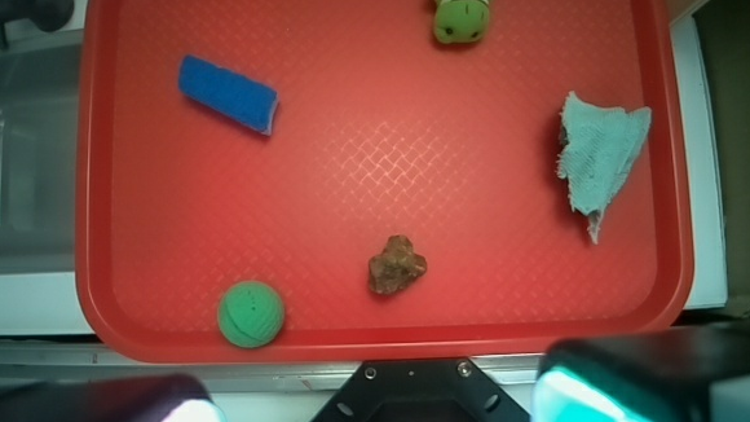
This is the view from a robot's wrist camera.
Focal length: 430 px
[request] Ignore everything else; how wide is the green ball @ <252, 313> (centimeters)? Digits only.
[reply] 4
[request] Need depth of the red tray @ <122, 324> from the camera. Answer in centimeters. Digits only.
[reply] 27
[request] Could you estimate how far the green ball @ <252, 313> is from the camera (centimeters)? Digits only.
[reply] 25
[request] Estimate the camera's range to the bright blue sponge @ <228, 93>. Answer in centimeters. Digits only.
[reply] 27
